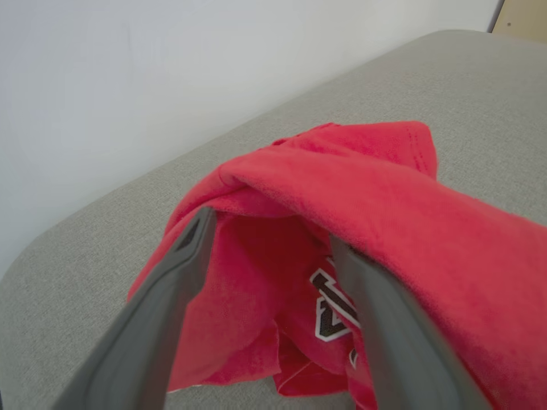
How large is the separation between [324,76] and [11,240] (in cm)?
54.6

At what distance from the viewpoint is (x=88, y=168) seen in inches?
13.64

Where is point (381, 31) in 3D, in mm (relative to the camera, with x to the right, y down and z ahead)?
(211, -340, 557)

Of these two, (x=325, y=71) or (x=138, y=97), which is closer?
(x=138, y=97)

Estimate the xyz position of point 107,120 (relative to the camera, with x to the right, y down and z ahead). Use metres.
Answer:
(-0.202, -0.103, 0.327)

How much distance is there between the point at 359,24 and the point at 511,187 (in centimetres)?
38.2

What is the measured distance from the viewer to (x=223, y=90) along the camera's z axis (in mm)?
405

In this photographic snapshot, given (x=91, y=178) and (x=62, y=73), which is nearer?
(x=62, y=73)

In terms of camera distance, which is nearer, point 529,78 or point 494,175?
point 494,175

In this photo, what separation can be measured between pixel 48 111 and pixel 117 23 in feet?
0.393

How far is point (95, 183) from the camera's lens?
1.192 ft

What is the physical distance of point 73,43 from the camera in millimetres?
260

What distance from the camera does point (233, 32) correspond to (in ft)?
1.188

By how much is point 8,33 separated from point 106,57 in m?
0.086

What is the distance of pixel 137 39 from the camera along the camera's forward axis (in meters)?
0.296

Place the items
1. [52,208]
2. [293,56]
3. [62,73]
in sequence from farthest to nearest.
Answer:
[293,56]
[52,208]
[62,73]

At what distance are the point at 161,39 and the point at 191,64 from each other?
0.049m

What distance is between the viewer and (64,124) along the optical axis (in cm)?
29.8

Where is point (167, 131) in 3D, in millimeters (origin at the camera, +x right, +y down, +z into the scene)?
(-150, -104, 388)

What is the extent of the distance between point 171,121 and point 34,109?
6.15 inches

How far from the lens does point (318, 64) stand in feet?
1.624

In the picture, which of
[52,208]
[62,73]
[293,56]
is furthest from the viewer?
[293,56]

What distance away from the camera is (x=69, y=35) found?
9.96 inches
